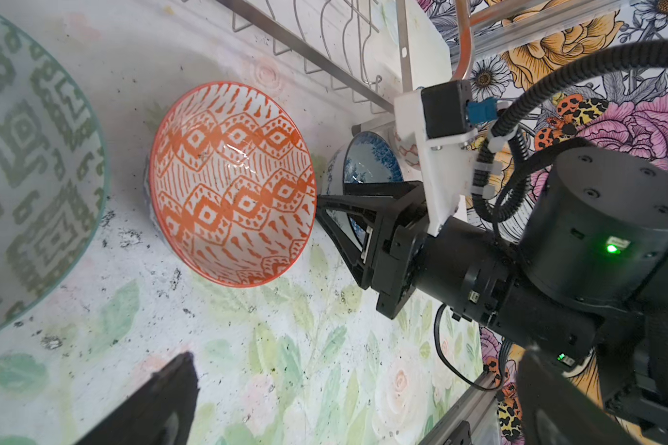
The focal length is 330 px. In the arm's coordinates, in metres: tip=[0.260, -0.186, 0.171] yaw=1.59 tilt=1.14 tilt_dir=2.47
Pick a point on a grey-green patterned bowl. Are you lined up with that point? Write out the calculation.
Grey-green patterned bowl: pixel (7, 178)
Going straight down, the gripper lands at: (120, 341)
Offset right in the picture ~ -0.064 m
Offset up in the picture ~ 0.068 m
Picture right, in the arm's axes = (cos(yaw), sin(yaw)) = (cos(1.59), sin(1.59)) = (-0.019, 1.000)
Picture up, in the arm's axes = (-sin(yaw), cos(yaw)) = (-1.000, -0.019)
Move = offset right * picture right + offset up * picture up = -0.064 * (-0.019, 1.000) + 0.068 * (-1.000, -0.019) = (-0.067, -0.065) m
Target = tip + move = (0.260, -0.186) + (-0.067, -0.065) = (0.193, -0.251) m
Distance to move = sqrt((-0.067)**2 + (-0.065)**2) = 0.093 m
Lined up (within 0.02 m)? 0.093 >= 0.02, so no
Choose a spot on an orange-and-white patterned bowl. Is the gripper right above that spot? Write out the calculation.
Orange-and-white patterned bowl: pixel (232, 176)
Going straight down, the gripper lands at: (120, 341)
Offset right in the picture ~ 0.049 m
Offset up in the picture ~ 0.102 m
Picture right, in the arm's axes = (cos(yaw), sin(yaw)) = (cos(1.59), sin(1.59)) = (-0.019, 1.000)
Picture up, in the arm's axes = (-sin(yaw), cos(yaw)) = (-1.000, -0.019)
Move = offset right * picture right + offset up * picture up = 0.049 * (-0.019, 1.000) + 0.102 * (-1.000, -0.019) = (-0.103, 0.047) m
Target = tip + move = (0.260, -0.186) + (-0.103, 0.047) = (0.157, -0.139) m
Distance to move = sqrt((-0.103)**2 + 0.047**2) = 0.113 m
Lined up (within 0.02 m)? 0.113 >= 0.02, so no
